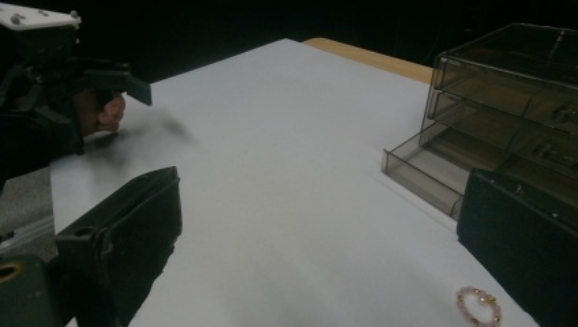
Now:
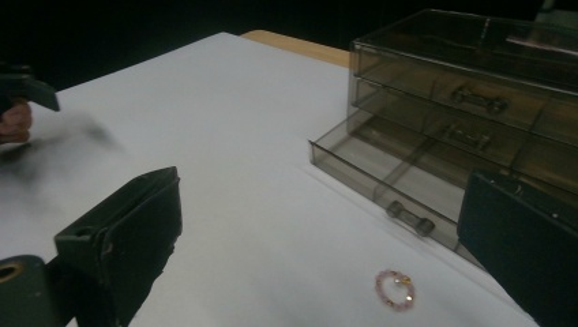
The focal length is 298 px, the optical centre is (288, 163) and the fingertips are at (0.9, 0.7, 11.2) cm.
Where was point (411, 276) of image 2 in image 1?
[496, 296]
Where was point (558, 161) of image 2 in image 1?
out of view
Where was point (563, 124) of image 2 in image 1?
out of view
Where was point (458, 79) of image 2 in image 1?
[561, 98]
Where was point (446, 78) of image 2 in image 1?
[544, 95]
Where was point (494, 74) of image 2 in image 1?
out of view
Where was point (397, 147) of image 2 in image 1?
[475, 163]
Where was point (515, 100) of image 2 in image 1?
out of view
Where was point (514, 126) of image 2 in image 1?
out of view
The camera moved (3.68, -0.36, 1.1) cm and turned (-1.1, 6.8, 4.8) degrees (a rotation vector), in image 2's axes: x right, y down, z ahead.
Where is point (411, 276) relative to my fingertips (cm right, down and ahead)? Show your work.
In image 1: (496, 296)
Lens distortion: small
With the camera's turn undone = (496, 296) rotated by (1.1, -6.8, -4.8) degrees = (455, 265)
Parallax in x = 455 - 411 = 44 px
Pixels from centre = 455 - 288 = 167 px
Depth = (focal length × move right - pixels from centre × move ahead) / parallax = (298 × 3.68 - 167 × 1.1) / 44 = (1096.64 - 183.7) / 44 = 912.94 / 44 = 20.7 cm
Right of the camera ≈ 8.7 cm
Down from the camera ≈ 8.0 cm
Offset = (right, down, depth) - fingertips = (8.7, 8.0, 20.7) - (0.9, 0.7, 11.2) = (7.8, 7.3, 9.5) cm
Is that point where the fingertips would close? no
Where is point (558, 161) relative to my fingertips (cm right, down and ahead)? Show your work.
In image 1: out of view, so can't triangulate
Estimated depth ≈ 19.8 cm
Right of the camera ≈ 18.2 cm
Down from the camera ≈ -0.1 cm
Offset = (right, down, depth) - fingertips = (18.2, -0.1, 19.8) - (0.9, 0.7, 11.2) = (17.3, -0.8, 8.6) cm
Is that point where the fingertips would close? no
